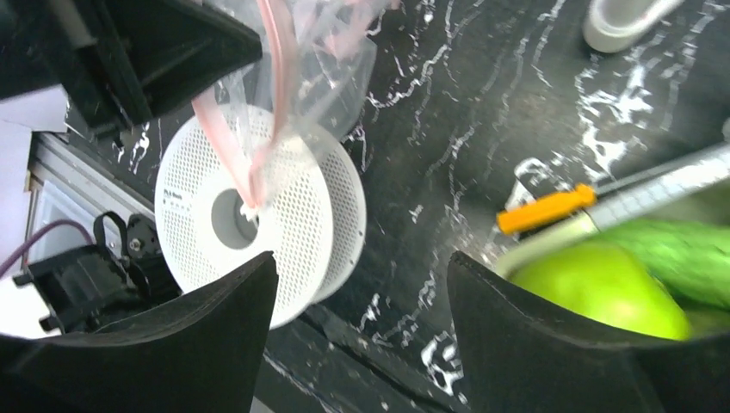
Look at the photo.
Question: Check the distance from my fingertips to the green apple located at <589, 277>. Use cm.
Answer: Around 10.9 cm, I'd say.

Question: What is the lateral distance, with direction, from the gripper tips to the cucumber located at <680, 249>? Use cm.
Answer: Just about 17.1 cm to the right.

Question: Approach-axis distance from fingertips to the cucumber located at <680, 249>, please. Use cm.
Answer: 2.7 cm in the pointing direction.

